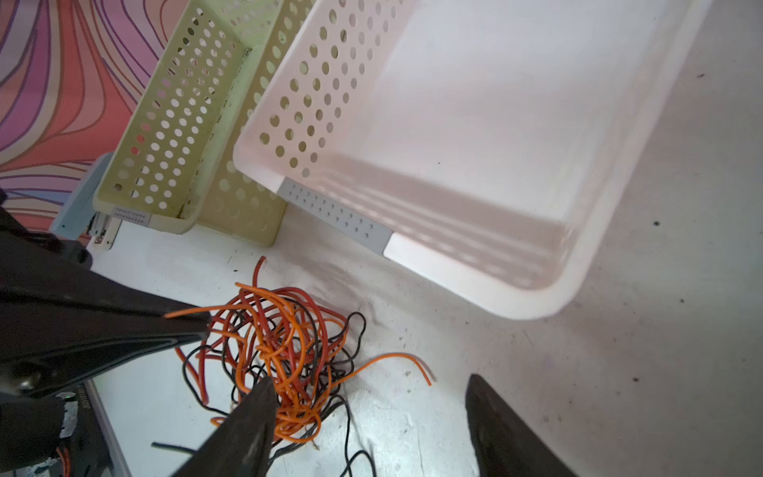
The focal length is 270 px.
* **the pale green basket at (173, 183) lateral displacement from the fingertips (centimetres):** 24.7 left
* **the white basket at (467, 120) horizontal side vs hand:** right
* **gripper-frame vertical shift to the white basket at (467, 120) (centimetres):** 7.1 up
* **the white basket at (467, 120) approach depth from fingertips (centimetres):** 15.8
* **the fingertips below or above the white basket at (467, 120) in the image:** below
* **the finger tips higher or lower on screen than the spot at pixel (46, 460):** higher
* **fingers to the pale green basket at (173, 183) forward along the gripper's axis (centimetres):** 28.2
